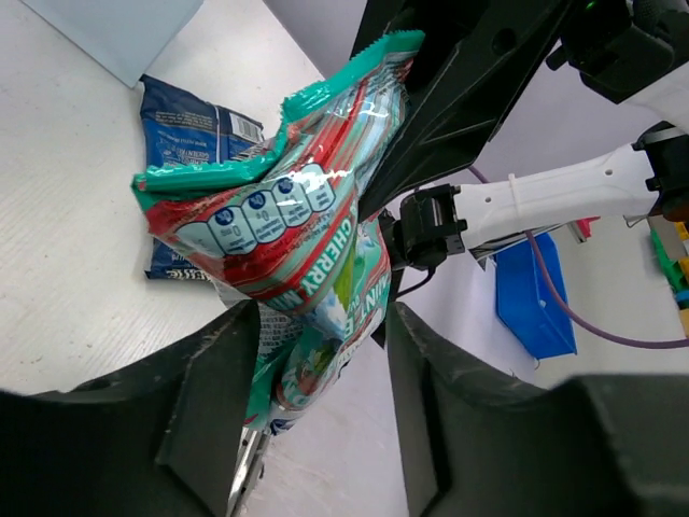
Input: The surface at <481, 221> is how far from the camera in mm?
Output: 480 millimetres
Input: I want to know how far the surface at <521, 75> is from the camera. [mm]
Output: 163 millimetres
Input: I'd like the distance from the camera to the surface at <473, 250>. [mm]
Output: 866 millimetres
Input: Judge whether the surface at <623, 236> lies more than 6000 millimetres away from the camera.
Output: Nope
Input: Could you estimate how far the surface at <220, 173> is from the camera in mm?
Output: 103 millimetres
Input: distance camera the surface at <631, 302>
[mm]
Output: 2432 millimetres
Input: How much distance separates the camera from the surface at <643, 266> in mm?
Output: 2522 millimetres
